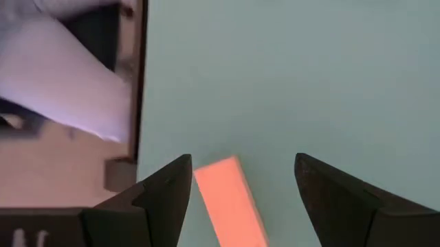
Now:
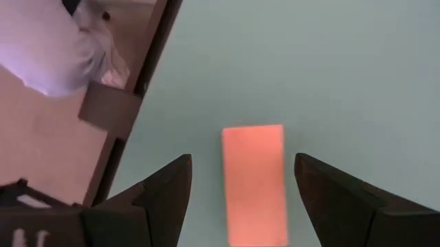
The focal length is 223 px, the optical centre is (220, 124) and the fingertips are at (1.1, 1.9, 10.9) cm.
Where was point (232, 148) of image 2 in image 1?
[203, 182]
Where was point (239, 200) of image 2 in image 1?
[220, 217]
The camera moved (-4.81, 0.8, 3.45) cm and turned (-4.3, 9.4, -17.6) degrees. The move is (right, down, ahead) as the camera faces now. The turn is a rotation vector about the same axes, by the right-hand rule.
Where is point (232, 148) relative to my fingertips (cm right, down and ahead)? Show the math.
Match in image 1: (203, 182)
Lens distortion: small
With the camera's turn undone = (203, 182) rotated by (4.3, -9.4, 17.6) degrees = (152, 153)
Shift in x = 152 − 232 = -80 px
Pixels from centre = 152 − 220 = -68 px
Depth = (focal length × move right − pixels from centre × move ahead) / shift = (223 × (-4.81) − (-68) × 3.45) / (-80) = (-1072.63 − (-234.6)) / (-80) = -838.03 / (-80) = 10.5 cm
Right of the camera = (x − centre x) × depth / focal length = (232 − 220) × 10.5 / 223 = 0.6 cm
Down from the camera = (y − centre y) × depth / focal length = (148 − 124) × 10.5 / 223 = 1.1 cm
From the fingertips = (right, down, depth) − fingertips = (0.6, 1.1, 10.5) − (1.1, 1.9, 10.9) = (-0.5, -0.8, -0.4) cm
Would the fingertips close on that exact spot? yes
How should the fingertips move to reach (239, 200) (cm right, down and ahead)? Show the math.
Match in image 1: (220, 217)
Lens distortion: small
With the camera's turn undone = (220, 217) rotated by (4.3, -9.4, 17.6) degrees = (158, 190)
Shift in x = 158 − 239 = -81 px
Pixels from centre = 158 − 220 = -62 px
Depth = (focal length × move right − pixels from centre × move ahead) / shift = (223 × (-4.81) − (-62) × 3.45) / (-81) = (-1072.63 − (-213.9)) / (-81) = -858.73 / (-81) = 10.6 cm
Right of the camera = (x − centre x) × depth / focal length = (239 − 220) × 10.6 / 223 = 0.9 cm
Down from the camera = (y − centre y) × depth / focal length = (200 − 124) × 10.6 / 223 = 3.6 cm
From the fingertips = (right, down, depth) − fingertips = (0.9, 3.6, 10.6) − (1.1, 1.9, 10.9) = (-0.2, 1.7, -0.3) cm
Would the fingertips close on that exact spot? maybe
